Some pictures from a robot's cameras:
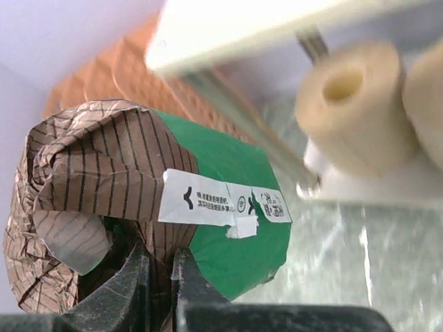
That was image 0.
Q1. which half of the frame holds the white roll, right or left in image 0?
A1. right

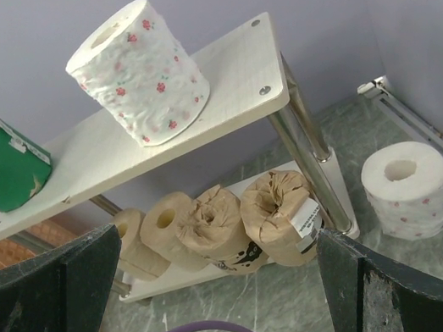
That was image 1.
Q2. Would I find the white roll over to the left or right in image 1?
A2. left

